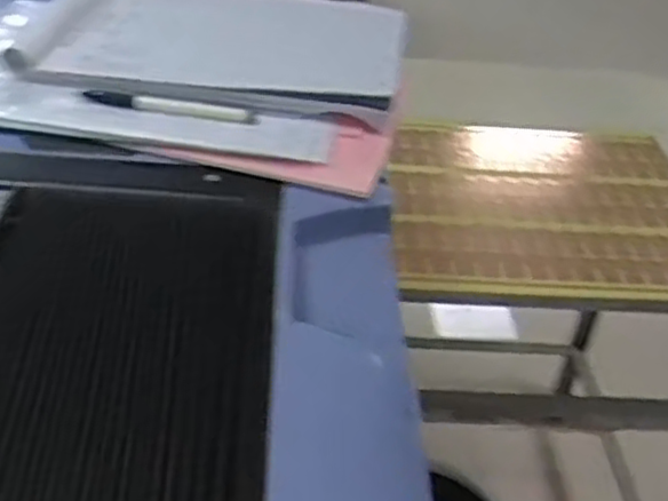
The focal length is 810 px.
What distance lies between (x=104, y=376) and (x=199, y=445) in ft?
0.20

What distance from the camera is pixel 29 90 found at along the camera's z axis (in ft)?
1.97

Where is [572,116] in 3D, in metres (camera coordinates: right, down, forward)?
(0.377, -0.213, 1.294)

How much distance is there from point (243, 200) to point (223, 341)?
0.434 ft

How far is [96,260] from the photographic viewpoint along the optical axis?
0.48 meters

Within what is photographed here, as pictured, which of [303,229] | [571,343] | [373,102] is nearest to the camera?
[303,229]

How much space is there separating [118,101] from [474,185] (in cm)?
53.3

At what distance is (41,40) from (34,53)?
16 mm

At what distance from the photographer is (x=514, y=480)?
1456 millimetres

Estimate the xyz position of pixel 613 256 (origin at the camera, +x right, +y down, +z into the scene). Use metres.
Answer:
(0.306, 0.007, 0.896)

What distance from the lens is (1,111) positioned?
58.4cm

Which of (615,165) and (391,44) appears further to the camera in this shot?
(615,165)

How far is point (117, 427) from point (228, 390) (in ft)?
0.19

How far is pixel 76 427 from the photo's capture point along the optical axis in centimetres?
38.2

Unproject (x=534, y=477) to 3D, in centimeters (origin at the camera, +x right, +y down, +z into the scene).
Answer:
(35.7, 40.4, 145.3)

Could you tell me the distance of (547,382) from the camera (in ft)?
5.34

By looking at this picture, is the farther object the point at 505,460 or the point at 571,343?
the point at 571,343

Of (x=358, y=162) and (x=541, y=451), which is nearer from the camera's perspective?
(x=358, y=162)

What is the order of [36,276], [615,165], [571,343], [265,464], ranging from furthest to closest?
[571,343] → [615,165] → [36,276] → [265,464]

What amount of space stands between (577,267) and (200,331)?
1.794 feet

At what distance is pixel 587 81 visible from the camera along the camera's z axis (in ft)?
3.99

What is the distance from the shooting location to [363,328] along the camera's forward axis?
0.48 metres

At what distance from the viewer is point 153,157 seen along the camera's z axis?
569 millimetres
